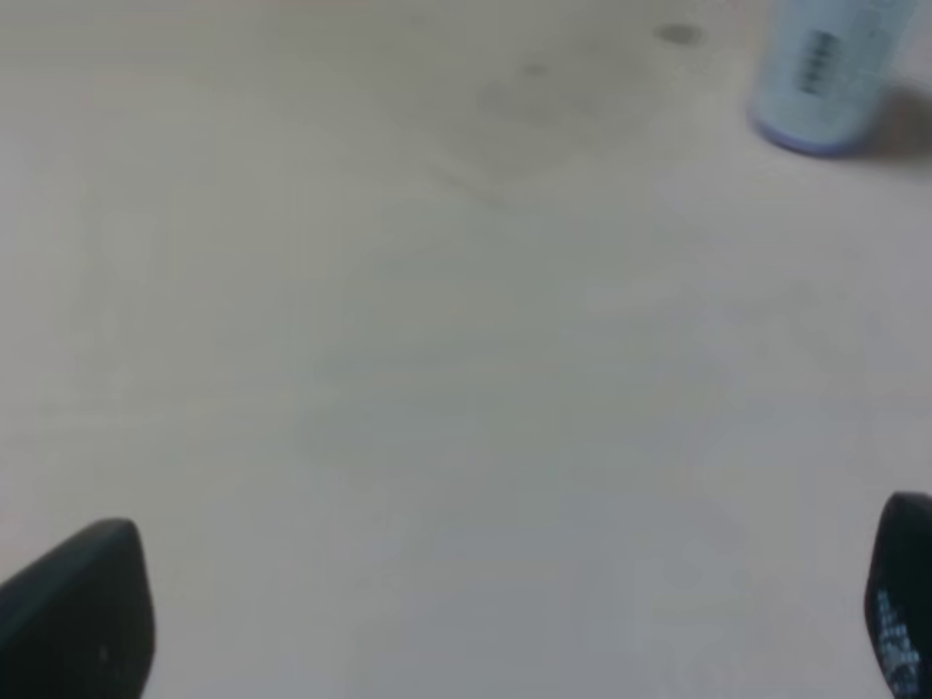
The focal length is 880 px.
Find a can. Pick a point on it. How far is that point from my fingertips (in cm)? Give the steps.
Where the fingertips would meet: pixel (498, 570), depth ~ 12.4 cm
Can: pixel (823, 74), depth ~ 43.5 cm
Forward = object depth - fingertip depth = 43.5 - 12.4 = 31.1 cm
Right of the fingertips ~ 16.7 cm
Down from the fingertips ~ -16.7 cm
Distance = sqrt(forward**2 + right**2 + down**2) = sqrt(31.1**2 + 16.7**2 + (-16.7)**2) = 39.1 cm
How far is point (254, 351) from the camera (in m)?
0.390
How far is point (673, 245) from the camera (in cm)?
43.4
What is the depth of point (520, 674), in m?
0.326
